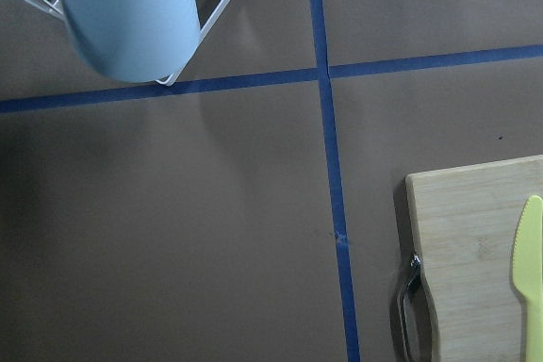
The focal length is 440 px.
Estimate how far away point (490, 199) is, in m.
0.335
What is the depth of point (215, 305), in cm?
34.3
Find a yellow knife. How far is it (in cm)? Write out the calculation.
Pixel: (527, 263)
Edges: (515, 285), (542, 284)
Size in the image = sqrt((542 - 515)^2 + (285 - 284)^2) = 27 px
Physical size: about 2.1 cm
Distance from the camera = focal length * physical size / size in the image = 440 * 2.1 / 27 = 34.2 cm
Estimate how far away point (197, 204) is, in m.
0.343
